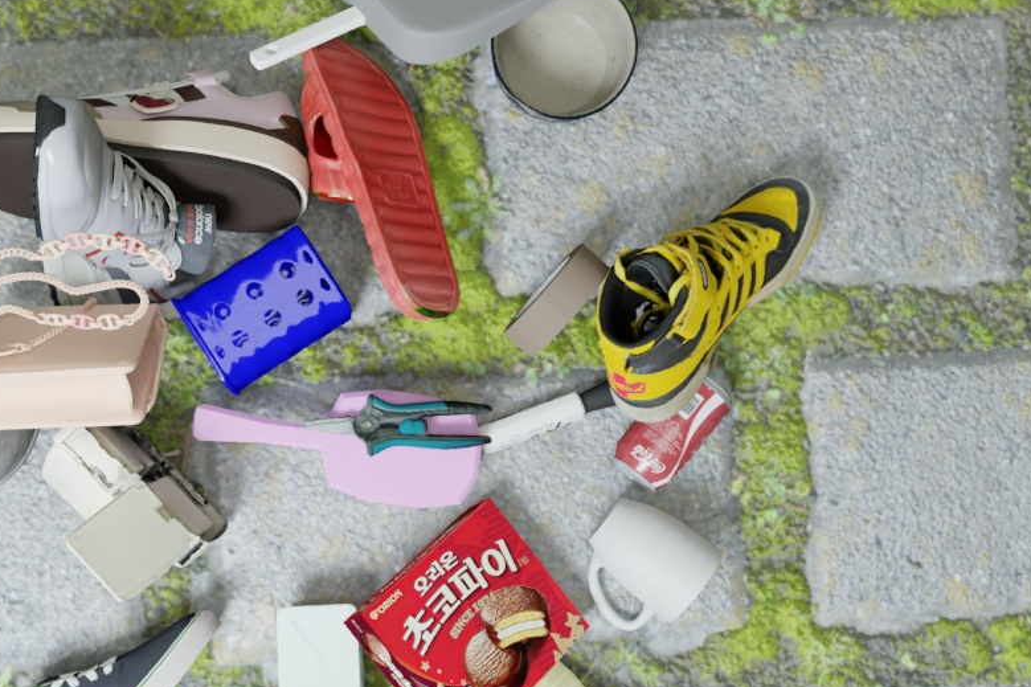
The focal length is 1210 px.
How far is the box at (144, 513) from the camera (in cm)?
90.5
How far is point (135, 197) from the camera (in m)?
0.844
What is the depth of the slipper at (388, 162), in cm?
95.2
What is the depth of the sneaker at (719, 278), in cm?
93.5
